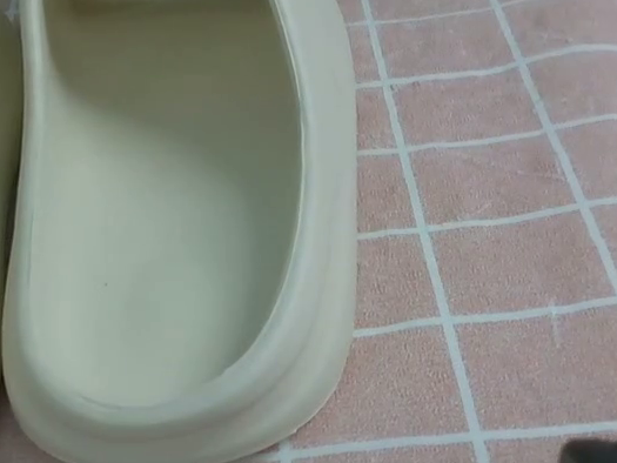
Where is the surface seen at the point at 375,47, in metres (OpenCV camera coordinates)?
(0.026, -0.073, 0.431)

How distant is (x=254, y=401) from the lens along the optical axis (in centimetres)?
26.1

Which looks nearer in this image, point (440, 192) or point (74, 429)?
point (74, 429)

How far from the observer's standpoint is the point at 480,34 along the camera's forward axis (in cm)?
43.0

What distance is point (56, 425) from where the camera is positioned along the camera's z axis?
0.275 meters

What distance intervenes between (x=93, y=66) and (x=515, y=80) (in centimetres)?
15.7

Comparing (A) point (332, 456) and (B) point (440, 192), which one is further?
(B) point (440, 192)

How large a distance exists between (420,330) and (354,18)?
0.573 ft

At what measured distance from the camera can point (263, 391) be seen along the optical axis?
0.859 ft

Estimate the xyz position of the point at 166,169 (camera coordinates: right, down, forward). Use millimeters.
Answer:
(-45, -19, 334)

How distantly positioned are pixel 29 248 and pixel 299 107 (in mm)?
85

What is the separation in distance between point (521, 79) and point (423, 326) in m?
0.128

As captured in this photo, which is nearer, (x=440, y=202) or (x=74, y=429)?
(x=74, y=429)

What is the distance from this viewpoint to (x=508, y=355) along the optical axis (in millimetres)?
311

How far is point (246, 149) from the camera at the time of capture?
338mm

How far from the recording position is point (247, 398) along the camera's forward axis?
26.0 centimetres

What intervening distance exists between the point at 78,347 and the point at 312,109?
3.58 inches

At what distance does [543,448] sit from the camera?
0.287m

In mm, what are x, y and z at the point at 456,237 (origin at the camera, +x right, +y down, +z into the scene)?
(48, 2, 348)

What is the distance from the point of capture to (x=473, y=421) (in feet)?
0.967

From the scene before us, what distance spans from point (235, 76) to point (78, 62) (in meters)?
0.053
